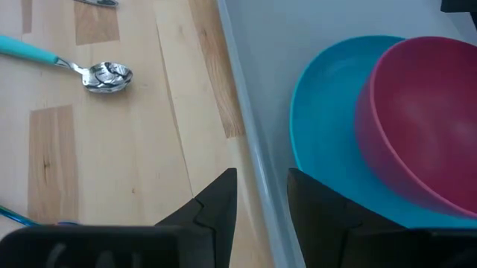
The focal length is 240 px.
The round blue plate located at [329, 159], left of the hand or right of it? I'm going with right.
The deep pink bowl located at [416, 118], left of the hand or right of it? I'm going with right.
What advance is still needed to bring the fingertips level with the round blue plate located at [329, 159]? 122 mm from the fingertips.
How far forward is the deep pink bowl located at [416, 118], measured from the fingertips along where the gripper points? Approximately 139 mm.
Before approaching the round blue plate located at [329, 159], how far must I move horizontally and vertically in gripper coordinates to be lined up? It's 78 mm to the right and 51 mm down in the gripper's frame.
